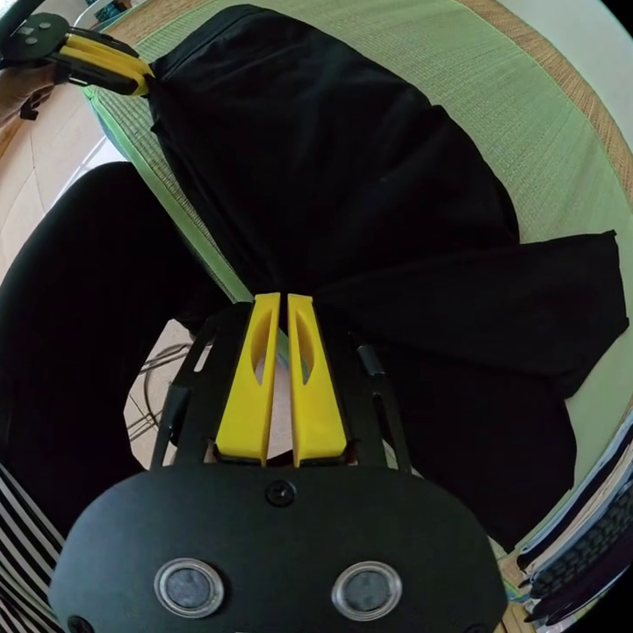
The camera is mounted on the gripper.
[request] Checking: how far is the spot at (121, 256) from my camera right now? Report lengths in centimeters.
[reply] 17.3
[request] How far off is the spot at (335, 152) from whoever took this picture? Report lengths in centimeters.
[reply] 17.1
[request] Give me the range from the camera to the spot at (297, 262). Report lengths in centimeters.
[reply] 18.0
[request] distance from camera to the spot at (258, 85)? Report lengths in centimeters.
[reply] 16.2
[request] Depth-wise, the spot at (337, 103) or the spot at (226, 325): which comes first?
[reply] spot at (226, 325)
